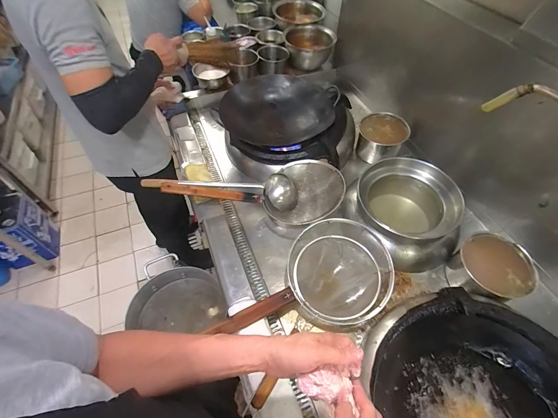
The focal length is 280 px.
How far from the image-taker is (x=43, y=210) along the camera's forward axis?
5.391ft

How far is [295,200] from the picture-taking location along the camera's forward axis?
96.0 cm

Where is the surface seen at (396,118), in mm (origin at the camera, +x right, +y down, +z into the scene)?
(460, -355, 1110)

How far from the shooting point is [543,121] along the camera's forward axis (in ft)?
3.12

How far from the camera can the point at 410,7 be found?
108.4 cm

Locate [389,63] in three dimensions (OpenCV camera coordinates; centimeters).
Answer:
(50.3, -66.4, 129.6)

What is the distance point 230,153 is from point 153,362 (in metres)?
0.86

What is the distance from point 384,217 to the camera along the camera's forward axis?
102.7 cm

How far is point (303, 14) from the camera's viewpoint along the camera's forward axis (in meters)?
1.52

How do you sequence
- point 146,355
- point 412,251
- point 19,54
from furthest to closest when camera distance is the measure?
point 19,54 → point 412,251 → point 146,355

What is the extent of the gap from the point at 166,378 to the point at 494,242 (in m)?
0.88

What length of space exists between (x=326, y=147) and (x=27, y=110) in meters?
2.03

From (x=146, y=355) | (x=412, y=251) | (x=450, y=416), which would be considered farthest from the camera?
(x=412, y=251)

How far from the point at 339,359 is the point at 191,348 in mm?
211

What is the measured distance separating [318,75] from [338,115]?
0.51 metres

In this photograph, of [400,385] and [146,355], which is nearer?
[146,355]

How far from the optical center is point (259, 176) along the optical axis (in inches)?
43.91

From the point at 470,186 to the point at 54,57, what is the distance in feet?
4.51

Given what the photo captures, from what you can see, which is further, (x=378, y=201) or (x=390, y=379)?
(x=378, y=201)

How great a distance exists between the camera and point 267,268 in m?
0.90

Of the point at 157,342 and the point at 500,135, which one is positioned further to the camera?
the point at 500,135

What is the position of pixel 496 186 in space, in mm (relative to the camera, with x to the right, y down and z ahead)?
(815, -84, 1064)

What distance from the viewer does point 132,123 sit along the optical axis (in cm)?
90.6
